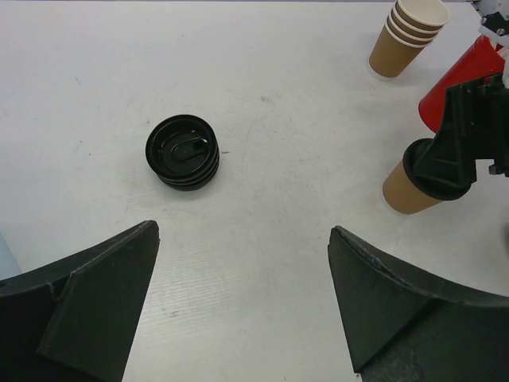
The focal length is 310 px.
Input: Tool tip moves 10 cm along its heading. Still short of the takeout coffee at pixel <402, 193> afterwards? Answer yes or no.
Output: Yes
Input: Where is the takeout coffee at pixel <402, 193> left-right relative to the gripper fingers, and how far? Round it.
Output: Maybe 0.21 m to the right.
